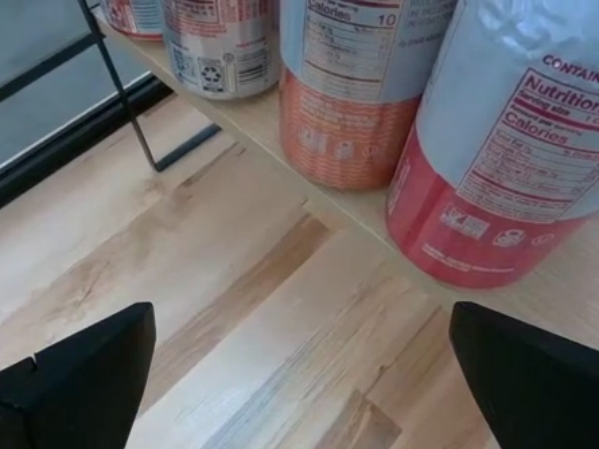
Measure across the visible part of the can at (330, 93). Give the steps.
Physical size ≈ 5.2 cm
Endpoints: (282, 93), (420, 95)
Apparent size = sqrt((420 - 282)^2 + (95 - 93)^2) = 138 px
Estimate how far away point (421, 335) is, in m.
0.309
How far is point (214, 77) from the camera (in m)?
0.207
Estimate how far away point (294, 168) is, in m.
0.201
